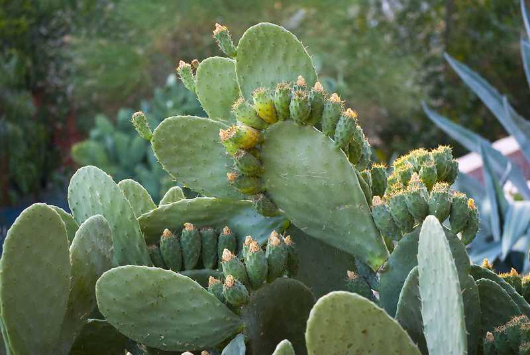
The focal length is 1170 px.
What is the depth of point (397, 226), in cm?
178.3
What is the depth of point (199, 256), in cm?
196.3
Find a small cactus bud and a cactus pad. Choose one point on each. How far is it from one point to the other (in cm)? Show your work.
Small cactus bud: pixel (190, 246), depth ≈ 193.4 cm
Cactus pad: pixel (320, 191), depth ≈ 188.8 cm
Offset in the image plane ≈ 23.2 cm
Depth offset = 193.4 - 188.8 = 4.6 cm
Distance = √(offset in the image plane² + depth offset²) = √(23.2² + 4.6²) = 23.7 cm
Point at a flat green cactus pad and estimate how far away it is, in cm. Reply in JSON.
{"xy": [211, 217], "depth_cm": 202.5}
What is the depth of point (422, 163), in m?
1.850
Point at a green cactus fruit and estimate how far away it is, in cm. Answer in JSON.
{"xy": [275, 256], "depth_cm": 175.2}
